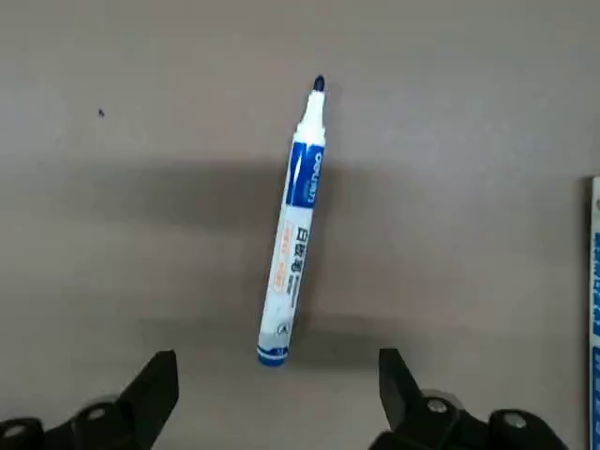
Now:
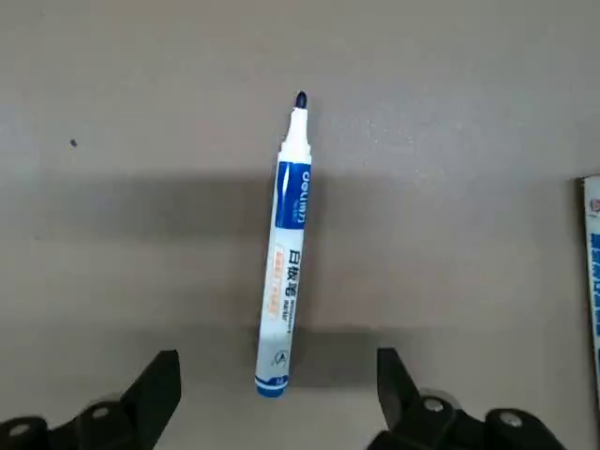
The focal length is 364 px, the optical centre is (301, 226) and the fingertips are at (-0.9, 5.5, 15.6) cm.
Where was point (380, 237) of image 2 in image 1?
[386, 227]
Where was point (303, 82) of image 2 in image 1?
[322, 67]
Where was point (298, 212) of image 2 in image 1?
[309, 192]
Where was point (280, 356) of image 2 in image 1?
[282, 328]
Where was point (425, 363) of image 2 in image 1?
[421, 358]
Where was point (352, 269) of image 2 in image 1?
[356, 254]
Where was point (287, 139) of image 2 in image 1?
[303, 120]
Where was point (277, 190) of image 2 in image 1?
[289, 170]
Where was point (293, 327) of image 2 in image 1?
[296, 303]
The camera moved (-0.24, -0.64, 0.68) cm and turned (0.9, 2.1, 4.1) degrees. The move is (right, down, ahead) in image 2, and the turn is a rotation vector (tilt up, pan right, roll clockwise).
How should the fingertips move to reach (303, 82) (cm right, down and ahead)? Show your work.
Match in image 1: (322, 67)
Lens distortion: small
Corrected for the turn = (322, 67) rotated by (-0.9, -2.1, -4.1) degrees = (297, 73)
Parallax in y = 73 - 82 = -9 px, too small to triangulate
Depth: about 16.0 cm
Right of the camera = (x - centre x) * depth / focal length = (303 - 301) * 16.0 / 364 = 0.1 cm
Down from the camera = (y - centre y) * depth / focal length = (82 - 226) * 16.0 / 364 = -6.3 cm
From the fingertips = (right, down, depth) - fingertips = (0.1, -6.3, 16.0) - (-0.9, 5.5, 15.6) = (1.0, -11.8, 0.4) cm
If I closed now, would that point be between the fingertips? no
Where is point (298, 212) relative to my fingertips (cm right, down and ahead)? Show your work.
Match in image 1: (309, 192)
Lens distortion: small
Corrected for the turn = (309, 192) rotated by (-0.9, -2.1, -4.1) degrees = (293, 198)
Parallax in y = 198 - 212 = -14 px
Pixels from centre = 198 - 226 = -28 px
Depth = (focal length * move down - pixels from centre * move ahead) / parallax = (364 * (-0.64) - (-28) * 0.68) / (-14) = (-232.96 - (-19.04)) / (-14) = -213.92 / (-14) = 15.3 cm
Right of the camera = (x - centre x) * depth / focal length = (298 - 301) * 15.3 / 364 = -0.1 cm
Down from the camera = (y - centre y) * depth / focal length = (212 - 226) * 15.3 / 364 = -0.6 cm
From the fingertips = (right, down, depth) - fingertips = (-0.1, -0.6, 15.3) - (-0.9, 5.5, 15.6) = (0.8, -6.1, -0.3) cm
If I closed now, would that point be between the fingertips? no
